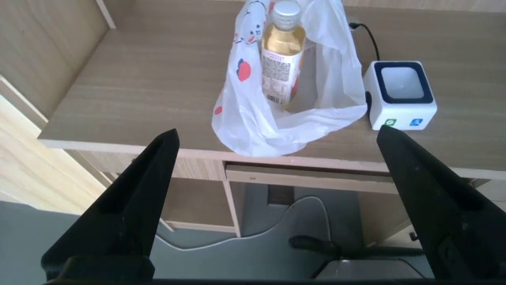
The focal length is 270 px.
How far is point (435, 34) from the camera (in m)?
0.607
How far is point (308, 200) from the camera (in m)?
1.098
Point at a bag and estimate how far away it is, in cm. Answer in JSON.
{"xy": [261, 131], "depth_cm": 34.9}
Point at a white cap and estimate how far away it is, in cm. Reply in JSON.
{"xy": [281, 14], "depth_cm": 34.5}
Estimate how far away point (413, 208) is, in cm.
10.2
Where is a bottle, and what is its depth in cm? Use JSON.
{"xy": [283, 39], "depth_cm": 36.8}
